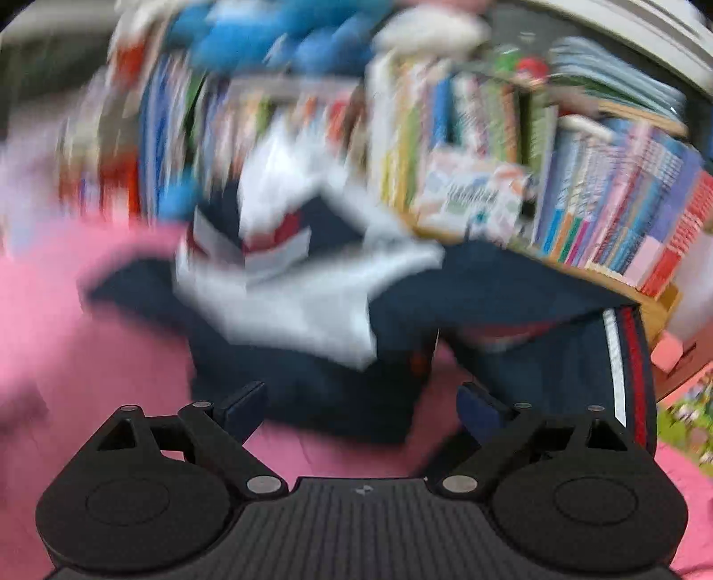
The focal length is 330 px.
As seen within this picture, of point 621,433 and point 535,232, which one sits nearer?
point 621,433

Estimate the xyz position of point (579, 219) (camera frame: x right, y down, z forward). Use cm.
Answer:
(26.2, -10.6, 33.6)

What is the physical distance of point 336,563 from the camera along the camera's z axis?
0.122ft

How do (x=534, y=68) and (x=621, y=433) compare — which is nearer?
(x=621, y=433)

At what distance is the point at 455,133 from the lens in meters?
0.380

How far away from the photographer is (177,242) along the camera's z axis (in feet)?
1.370

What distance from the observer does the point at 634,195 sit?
0.304 metres

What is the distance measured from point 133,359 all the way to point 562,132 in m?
0.514

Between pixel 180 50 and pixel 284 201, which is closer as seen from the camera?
pixel 284 201

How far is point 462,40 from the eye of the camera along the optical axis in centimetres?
32.2

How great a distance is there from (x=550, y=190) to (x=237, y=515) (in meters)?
0.430

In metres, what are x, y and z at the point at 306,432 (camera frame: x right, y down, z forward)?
(-0.038, 0.083, 0.210)

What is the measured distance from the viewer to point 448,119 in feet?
1.224

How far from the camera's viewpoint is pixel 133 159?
0.420 m

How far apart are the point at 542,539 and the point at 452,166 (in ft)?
1.204

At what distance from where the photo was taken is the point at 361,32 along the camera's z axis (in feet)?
1.064

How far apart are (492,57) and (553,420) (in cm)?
45.9
